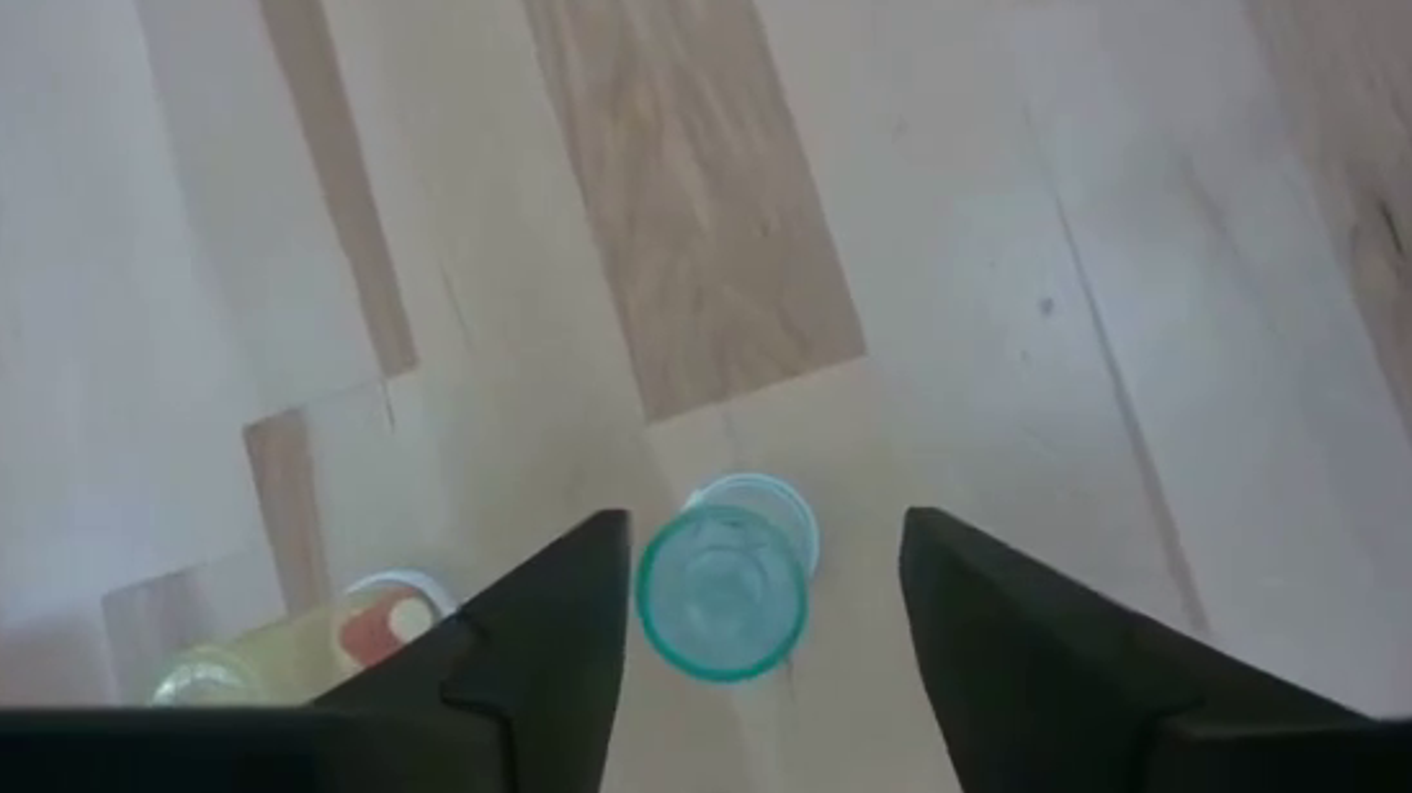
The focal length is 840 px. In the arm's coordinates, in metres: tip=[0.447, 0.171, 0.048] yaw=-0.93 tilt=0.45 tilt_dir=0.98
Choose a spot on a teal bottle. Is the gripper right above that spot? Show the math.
Teal bottle: at (725, 590)
Where the gripper would land: (768, 536)
Offset right in the image ≈ -0.005 m
Offset up in the image ≈ -0.006 m
Image right, in the arm's axes = (cos(yaw), sin(yaw)) = (cos(-0.93), sin(-0.93)) = (0.598, -0.802)
Image up, in the arm's axes = (-sin(yaw), cos(yaw)) = (0.802, 0.598)
Move = offset right × image right + offset up × image up = -0.005 × (0.598, -0.802) + (-0.006) × (0.802, 0.598) = (-0.008, 0.000) m
Goal = tip + move = (0.447, 0.171) + (-0.008, 0.000) = (0.439, 0.171) m
Length of the move = √((-0.008)² + 0.000²) = 0.008 m
Lined up (within 0.02 m)? 0.008 < 0.02, so yes
